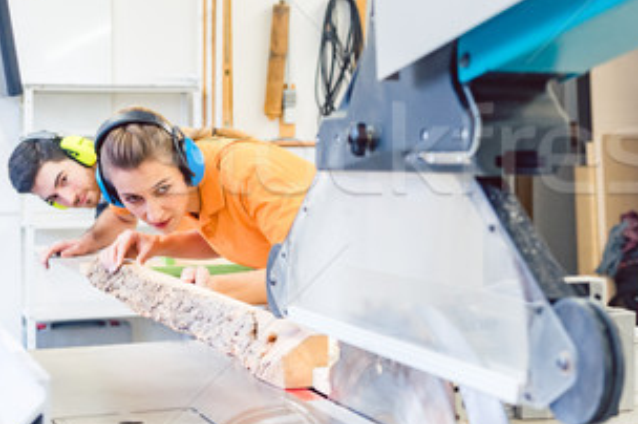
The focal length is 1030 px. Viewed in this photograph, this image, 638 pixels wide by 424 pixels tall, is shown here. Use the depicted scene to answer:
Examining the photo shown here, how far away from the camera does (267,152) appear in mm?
2585

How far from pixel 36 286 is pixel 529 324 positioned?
4166 mm

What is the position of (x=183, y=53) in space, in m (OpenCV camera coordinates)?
(-0.67, -0.79, 5.20)

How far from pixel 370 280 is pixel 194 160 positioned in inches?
54.3

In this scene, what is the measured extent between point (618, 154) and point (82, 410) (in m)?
4.66

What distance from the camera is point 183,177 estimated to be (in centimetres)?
249

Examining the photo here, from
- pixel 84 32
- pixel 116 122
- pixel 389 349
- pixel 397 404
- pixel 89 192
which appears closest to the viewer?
pixel 389 349

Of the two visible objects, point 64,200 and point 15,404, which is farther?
point 64,200

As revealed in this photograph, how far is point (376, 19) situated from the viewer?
1.09m

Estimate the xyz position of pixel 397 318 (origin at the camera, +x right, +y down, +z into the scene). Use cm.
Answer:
(8, 11, 108)

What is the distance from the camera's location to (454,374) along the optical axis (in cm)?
96

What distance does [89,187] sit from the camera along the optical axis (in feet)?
10.4

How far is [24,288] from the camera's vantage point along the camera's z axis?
488cm

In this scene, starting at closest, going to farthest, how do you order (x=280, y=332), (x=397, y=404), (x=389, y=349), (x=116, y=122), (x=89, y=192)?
(x=389, y=349), (x=397, y=404), (x=280, y=332), (x=116, y=122), (x=89, y=192)

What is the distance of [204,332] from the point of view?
2.03 metres

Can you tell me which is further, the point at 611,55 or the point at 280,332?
the point at 280,332

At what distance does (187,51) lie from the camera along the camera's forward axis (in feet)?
17.1

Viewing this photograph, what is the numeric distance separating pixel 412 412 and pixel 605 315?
1.70 ft

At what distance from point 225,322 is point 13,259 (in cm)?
343

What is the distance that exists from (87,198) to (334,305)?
214 cm

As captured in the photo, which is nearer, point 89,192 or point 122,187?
point 122,187

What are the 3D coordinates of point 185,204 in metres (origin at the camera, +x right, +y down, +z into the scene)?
(-0.32, -0.02, 2.56)

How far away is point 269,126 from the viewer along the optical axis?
533 cm
